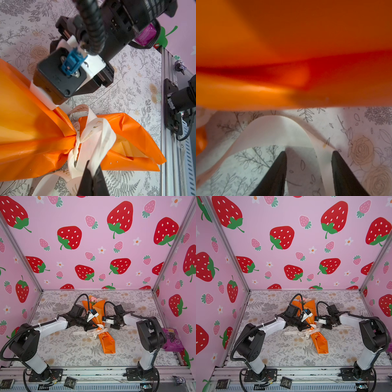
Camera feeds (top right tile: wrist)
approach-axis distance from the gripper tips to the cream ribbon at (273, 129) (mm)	11
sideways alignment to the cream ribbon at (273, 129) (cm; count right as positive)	-3
